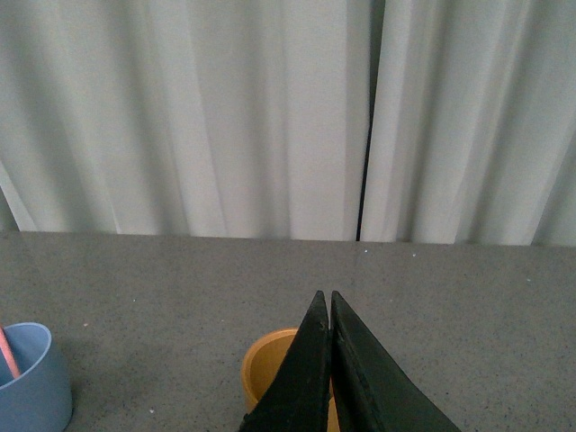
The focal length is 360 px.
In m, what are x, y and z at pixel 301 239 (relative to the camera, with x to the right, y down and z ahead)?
(0.025, 0.035, 0.658)

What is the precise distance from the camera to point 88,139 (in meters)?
0.606

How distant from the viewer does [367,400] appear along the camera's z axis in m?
0.063

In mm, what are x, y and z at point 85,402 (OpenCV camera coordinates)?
(-218, 196, 382)

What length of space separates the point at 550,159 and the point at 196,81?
54.9 cm

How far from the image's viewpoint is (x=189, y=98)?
53.8 centimetres

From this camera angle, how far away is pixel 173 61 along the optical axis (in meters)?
0.518

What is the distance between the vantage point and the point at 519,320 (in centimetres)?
47.6

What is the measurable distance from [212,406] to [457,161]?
1.620ft

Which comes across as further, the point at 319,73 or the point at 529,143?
the point at 529,143

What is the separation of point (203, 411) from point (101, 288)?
11.22 inches

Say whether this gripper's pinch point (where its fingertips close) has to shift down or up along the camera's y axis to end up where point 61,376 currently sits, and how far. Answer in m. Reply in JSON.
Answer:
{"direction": "down", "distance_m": 0.124}

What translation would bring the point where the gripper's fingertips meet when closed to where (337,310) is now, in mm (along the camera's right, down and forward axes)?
(4, 0, -12)

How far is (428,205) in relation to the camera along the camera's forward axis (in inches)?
24.87

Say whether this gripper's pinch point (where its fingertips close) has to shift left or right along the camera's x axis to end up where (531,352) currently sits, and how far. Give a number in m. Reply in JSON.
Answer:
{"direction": "right", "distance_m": 0.287}

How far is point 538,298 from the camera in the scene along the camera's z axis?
515 millimetres

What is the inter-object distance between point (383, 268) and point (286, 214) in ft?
0.673

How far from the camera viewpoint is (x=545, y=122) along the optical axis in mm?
530

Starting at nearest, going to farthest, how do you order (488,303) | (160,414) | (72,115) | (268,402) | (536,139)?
(268,402)
(160,414)
(488,303)
(536,139)
(72,115)

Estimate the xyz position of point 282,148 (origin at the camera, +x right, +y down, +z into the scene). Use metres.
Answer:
(-0.011, -0.123, 0.610)

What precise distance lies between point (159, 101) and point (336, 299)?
58.1 centimetres

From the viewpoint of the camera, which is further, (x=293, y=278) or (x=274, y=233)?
(x=274, y=233)

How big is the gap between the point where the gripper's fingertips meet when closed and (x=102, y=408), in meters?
0.387

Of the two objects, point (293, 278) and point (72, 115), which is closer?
point (293, 278)

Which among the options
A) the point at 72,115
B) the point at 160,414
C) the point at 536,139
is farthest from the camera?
the point at 72,115

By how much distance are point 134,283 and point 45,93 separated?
14.19 inches

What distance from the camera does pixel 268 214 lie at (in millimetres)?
681
